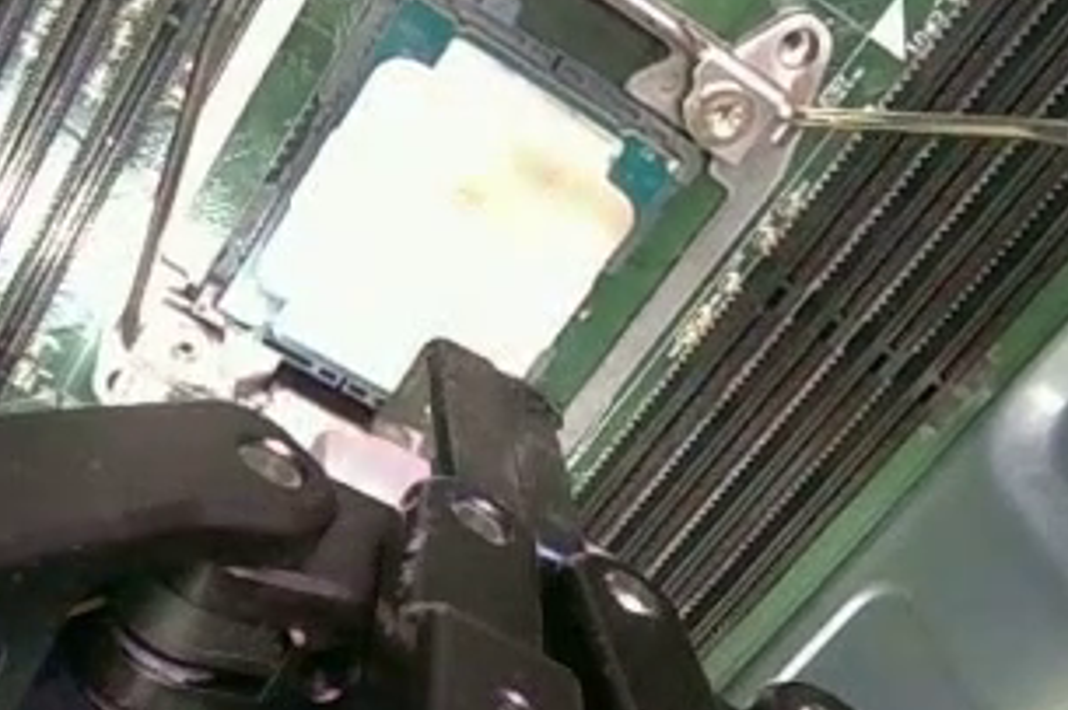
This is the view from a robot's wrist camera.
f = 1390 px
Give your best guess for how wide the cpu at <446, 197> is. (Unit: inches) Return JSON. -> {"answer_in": 1.7}
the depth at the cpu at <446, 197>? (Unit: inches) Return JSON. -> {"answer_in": 7.6}
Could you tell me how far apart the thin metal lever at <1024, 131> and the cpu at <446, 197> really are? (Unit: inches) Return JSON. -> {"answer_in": 3.2}
